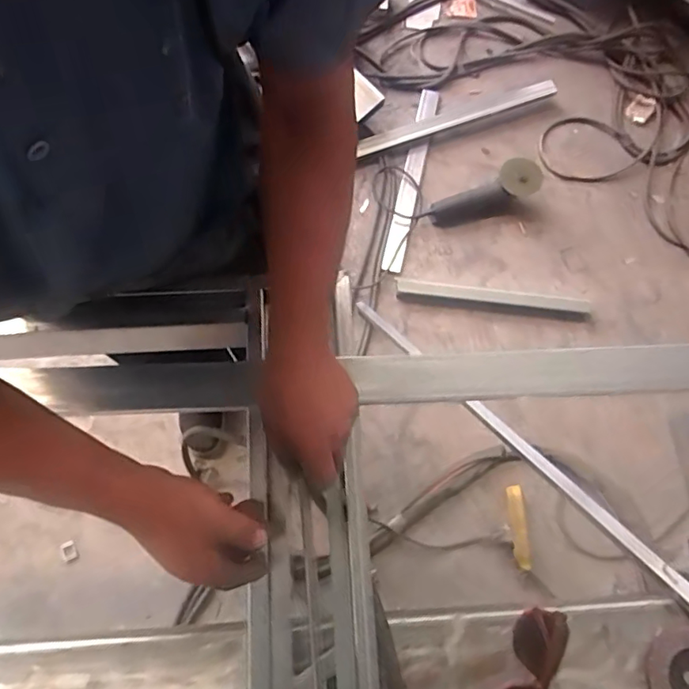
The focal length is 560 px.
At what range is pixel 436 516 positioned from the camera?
1378 millimetres

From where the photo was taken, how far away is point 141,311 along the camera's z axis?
0.63 m

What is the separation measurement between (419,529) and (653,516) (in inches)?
21.03

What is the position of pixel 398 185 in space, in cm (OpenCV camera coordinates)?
(15.8, -47.1, 162.7)

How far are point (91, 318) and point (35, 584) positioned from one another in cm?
94.0

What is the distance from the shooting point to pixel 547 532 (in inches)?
54.50

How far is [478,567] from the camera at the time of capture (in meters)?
1.35

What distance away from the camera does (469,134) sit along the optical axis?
176.3 cm

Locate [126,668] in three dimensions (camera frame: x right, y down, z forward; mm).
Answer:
(-233, 344, 626)

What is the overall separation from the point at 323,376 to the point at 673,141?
5.700 ft

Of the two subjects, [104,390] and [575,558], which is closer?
[104,390]

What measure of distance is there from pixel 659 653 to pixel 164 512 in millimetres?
560

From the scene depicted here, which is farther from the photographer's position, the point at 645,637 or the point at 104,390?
the point at 645,637

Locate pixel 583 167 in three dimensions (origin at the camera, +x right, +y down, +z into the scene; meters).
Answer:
(0.730, -0.546, 1.696)

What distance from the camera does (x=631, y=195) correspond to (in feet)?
5.63

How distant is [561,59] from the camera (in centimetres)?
184.0

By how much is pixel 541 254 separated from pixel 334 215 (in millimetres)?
1307

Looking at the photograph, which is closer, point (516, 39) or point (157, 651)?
point (157, 651)

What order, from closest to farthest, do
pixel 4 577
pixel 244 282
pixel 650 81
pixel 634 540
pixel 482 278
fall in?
pixel 244 282, pixel 634 540, pixel 4 577, pixel 482 278, pixel 650 81

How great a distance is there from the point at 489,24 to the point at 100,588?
80.87 inches

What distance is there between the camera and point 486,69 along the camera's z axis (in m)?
1.81

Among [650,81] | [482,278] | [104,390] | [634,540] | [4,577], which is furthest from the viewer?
[650,81]

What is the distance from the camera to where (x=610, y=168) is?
5.568ft
